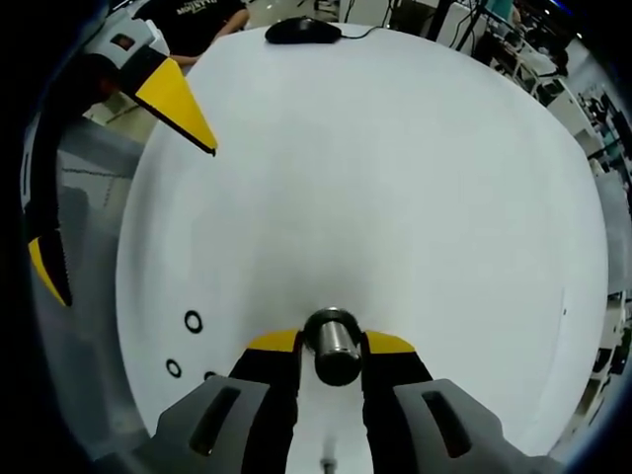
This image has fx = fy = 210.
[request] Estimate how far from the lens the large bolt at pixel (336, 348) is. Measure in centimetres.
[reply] 7.6 centimetres
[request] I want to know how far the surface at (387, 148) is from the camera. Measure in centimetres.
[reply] 16.0 centimetres
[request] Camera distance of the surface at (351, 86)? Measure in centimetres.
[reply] 17.5 centimetres
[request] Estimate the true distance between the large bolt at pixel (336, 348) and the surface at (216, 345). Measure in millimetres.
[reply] 110 millimetres
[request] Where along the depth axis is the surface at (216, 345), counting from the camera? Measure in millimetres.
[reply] 132 millimetres
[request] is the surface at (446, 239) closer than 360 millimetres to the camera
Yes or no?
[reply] Yes
